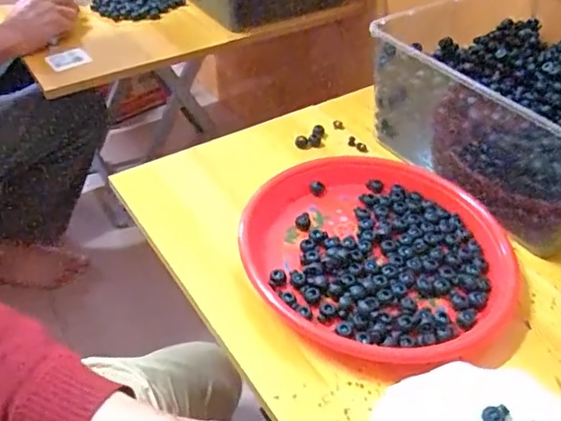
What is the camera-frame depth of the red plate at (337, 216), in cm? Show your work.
Edge pixels: (240, 258), (518, 260)
Physical size across the view ~ 26.9 cm
Size in the image = sqrt((518 - 240)**2 + (260 - 258)**2) = 278 px
Focal length ~ 530 px
Depth = focal length * physical size / size in the image = 530 * 26.9 / 278 = 51.3 cm
